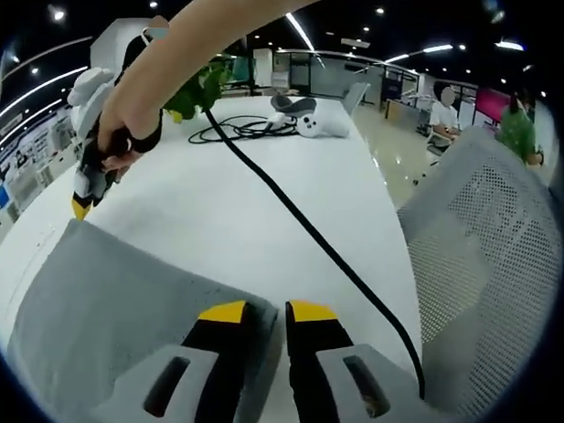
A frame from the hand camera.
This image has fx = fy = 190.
Measured from the camera, point (313,181) is 11.3 in away.
Measured from the camera, point (328,68) is 192.7 in away.
Measured from the camera, point (216,239) is 7.5 in away.
Measured from the camera, point (312,66) is 194.0 in away.
